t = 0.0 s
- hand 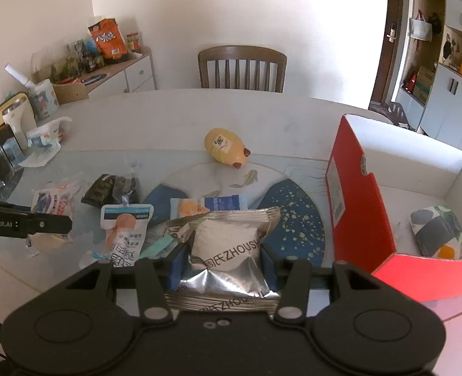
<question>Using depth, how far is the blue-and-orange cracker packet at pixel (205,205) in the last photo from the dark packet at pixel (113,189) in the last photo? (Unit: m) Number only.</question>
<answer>0.123</answer>
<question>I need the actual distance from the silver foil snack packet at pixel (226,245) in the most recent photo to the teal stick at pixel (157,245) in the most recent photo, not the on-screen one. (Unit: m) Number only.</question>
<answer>0.142</answer>
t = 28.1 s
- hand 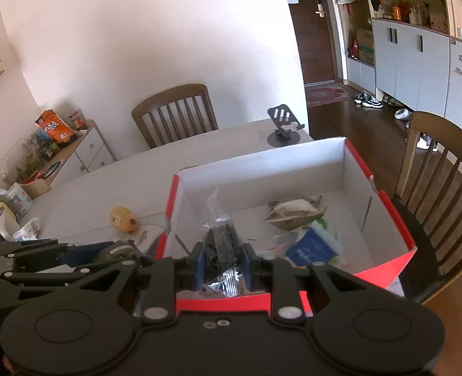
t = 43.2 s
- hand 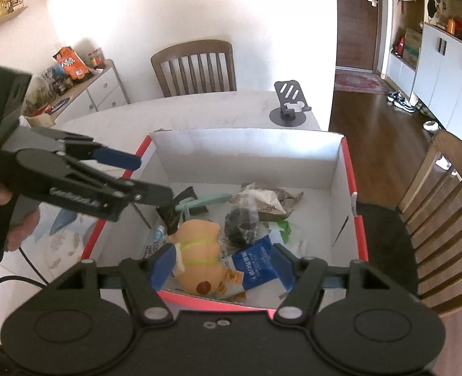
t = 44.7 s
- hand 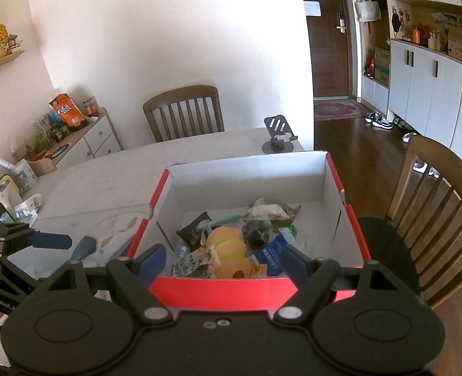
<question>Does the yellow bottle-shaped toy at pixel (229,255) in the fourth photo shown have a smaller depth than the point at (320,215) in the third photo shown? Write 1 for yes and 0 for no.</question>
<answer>1</answer>
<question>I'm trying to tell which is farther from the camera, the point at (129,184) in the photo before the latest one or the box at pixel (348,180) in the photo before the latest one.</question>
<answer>box at pixel (348,180) in the photo before the latest one</answer>
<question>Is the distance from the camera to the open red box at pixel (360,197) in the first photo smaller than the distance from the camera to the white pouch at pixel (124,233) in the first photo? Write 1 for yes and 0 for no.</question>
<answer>1</answer>
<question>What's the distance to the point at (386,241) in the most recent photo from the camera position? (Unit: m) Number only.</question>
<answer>0.633</answer>
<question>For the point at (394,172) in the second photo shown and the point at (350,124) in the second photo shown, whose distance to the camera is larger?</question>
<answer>point at (350,124) in the second photo shown</answer>
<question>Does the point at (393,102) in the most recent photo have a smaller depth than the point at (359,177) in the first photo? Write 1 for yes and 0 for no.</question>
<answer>0</answer>
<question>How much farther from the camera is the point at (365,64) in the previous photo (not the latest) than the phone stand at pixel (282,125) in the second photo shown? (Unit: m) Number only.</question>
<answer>1.776</answer>
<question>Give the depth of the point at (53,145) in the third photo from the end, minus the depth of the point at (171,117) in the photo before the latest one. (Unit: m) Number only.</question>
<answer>0.463</answer>
